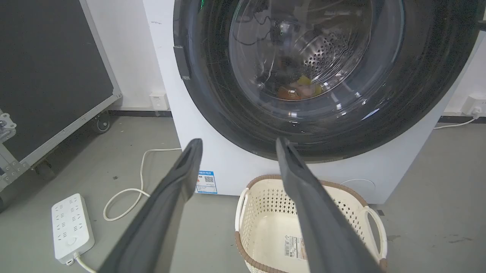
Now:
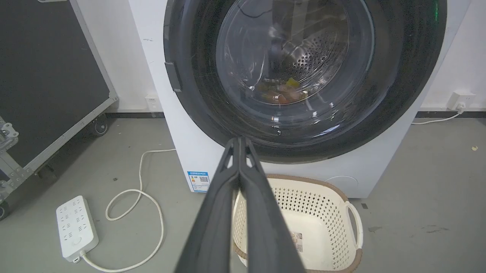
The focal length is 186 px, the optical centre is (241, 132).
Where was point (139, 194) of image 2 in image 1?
[140, 194]
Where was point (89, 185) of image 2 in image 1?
[88, 183]
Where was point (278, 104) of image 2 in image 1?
[292, 100]
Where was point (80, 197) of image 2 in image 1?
[78, 195]
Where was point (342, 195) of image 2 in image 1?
[361, 200]
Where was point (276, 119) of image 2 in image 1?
[294, 114]
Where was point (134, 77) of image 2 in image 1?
[139, 73]
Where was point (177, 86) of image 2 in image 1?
[186, 73]
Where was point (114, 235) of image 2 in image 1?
[111, 237]
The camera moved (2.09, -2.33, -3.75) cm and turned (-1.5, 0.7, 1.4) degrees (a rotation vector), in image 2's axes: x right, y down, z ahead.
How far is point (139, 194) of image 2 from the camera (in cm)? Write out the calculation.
In image 1: (140, 194)
Lens distortion: small
Corrected for the turn = (140, 194) rotated by (1.5, -0.7, -1.4) degrees = (139, 191)
Parallax in y = 191 - 194 = -3 px, too small to triangulate
Depth ≈ 71.9 cm
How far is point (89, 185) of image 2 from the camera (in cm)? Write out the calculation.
In image 1: (88, 183)
Lens distortion: too large to triangulate
Depth ≈ 77.6 cm
